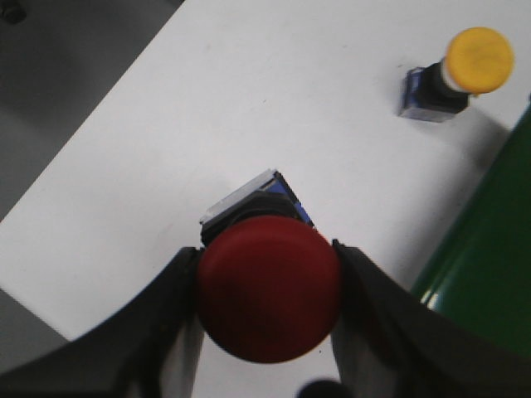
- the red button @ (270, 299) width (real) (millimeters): 35
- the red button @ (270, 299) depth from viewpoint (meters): 0.10
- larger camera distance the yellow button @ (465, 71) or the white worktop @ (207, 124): white worktop
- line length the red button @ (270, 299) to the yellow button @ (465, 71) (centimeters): 19
